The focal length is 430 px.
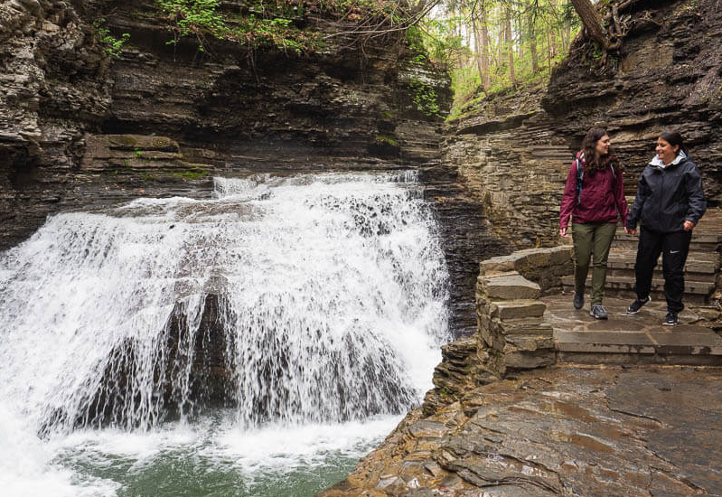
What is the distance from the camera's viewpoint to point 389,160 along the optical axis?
47.7ft

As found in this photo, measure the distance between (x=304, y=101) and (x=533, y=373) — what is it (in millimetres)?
11287

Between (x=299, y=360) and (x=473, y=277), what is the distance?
432cm

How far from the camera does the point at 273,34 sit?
1196 cm

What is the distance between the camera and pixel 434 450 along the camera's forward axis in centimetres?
298

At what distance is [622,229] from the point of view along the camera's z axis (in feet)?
23.4

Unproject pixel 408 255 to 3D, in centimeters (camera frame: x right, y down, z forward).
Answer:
(103, 14, 920)

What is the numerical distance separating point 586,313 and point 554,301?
2.41 ft

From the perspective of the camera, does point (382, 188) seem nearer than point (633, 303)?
No

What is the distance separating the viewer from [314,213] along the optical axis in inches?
375

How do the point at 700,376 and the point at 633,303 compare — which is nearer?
the point at 700,376

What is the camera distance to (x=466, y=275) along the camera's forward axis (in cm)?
923

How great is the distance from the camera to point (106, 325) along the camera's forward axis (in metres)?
6.68

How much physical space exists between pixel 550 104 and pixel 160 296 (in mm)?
10312

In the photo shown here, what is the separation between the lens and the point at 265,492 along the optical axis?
4783 millimetres

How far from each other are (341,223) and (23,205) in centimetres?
652

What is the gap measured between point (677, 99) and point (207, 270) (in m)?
9.37

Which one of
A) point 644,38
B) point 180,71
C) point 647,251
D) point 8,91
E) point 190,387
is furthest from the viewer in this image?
point 180,71

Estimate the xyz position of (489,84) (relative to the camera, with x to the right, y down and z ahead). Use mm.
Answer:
(6734, -8628, 22534)

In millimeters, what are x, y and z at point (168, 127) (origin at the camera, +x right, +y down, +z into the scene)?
(-5284, -3311, 11628)

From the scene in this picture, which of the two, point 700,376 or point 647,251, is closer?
point 700,376

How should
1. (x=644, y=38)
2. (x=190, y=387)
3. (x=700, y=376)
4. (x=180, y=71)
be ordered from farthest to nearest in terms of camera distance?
(x=180, y=71) → (x=644, y=38) → (x=190, y=387) → (x=700, y=376)

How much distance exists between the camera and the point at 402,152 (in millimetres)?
14771
